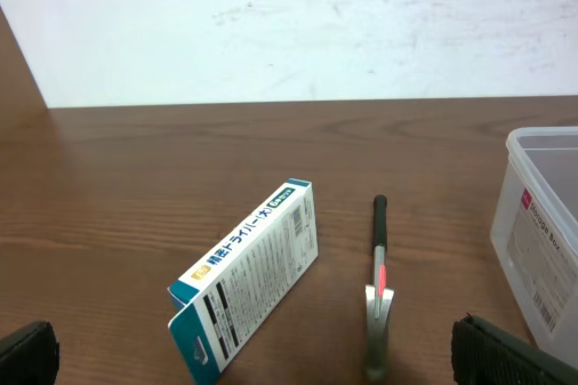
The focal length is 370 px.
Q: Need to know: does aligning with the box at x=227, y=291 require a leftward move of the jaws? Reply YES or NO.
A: YES
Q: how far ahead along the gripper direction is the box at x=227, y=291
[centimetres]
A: 11.2
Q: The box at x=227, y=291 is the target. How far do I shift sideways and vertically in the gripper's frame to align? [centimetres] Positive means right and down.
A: [-2.4, 7.7]
